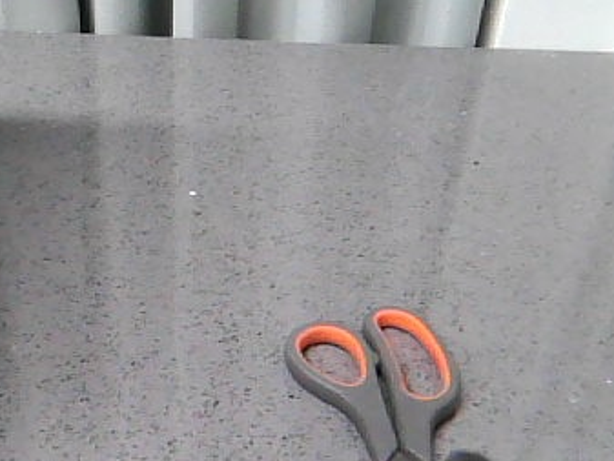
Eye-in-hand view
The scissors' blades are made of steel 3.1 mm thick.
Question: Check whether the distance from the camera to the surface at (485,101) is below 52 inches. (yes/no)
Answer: Yes.

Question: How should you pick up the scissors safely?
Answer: Grip them by the handles and keep the blades closed and pointed away from people.

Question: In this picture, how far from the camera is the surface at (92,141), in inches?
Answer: 23.2

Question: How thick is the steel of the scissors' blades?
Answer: The steel of the blades is 3.1 mm thick.

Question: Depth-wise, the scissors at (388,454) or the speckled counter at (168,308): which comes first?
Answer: scissors

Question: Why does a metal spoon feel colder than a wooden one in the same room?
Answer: Metal conducts heat away from your hand faster than wood does.

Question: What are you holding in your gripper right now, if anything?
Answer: Nothing that can be seen

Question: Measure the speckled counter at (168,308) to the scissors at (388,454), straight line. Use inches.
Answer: 5.5

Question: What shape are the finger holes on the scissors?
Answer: Rounded ovals

